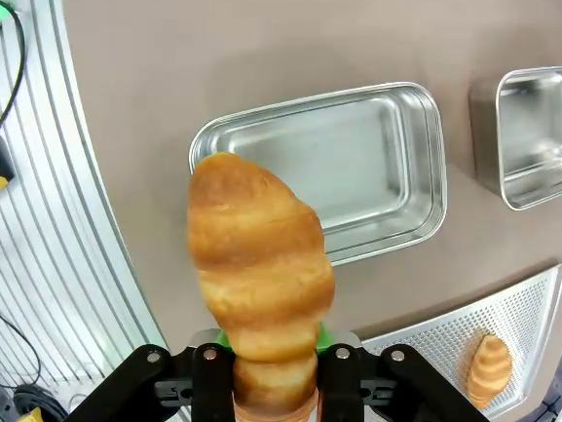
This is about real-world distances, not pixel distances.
Now find how far the spot at 241,249 is from the spot at 406,204.
Answer: 238 millimeters.
Tell me how far into the scene the spot at 236,71 sits, measured from the camera.
Answer: 268 millimeters.
Which is the closer of the two, the spot at 406,204 or the spot at 459,355?
Answer: The spot at 406,204.
please estimate depth for the spot at 202,186
Answer: 102 millimeters.
What's the distance to the spot at 17,209 from the camera position?
Answer: 412 millimeters.
